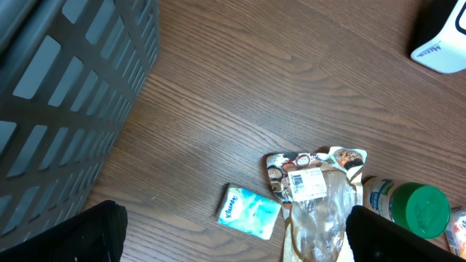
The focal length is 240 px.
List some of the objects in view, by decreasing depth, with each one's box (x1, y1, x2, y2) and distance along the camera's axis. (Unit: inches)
- plastic food bag: [266, 147, 367, 262]; 12.5 in
- small packaged item: [217, 184, 280, 240]; 12.1 in
- jar with green lid: [363, 177, 451, 239]; 11.4 in
- gray plastic basket: [0, 0, 159, 250]; 5.1 in

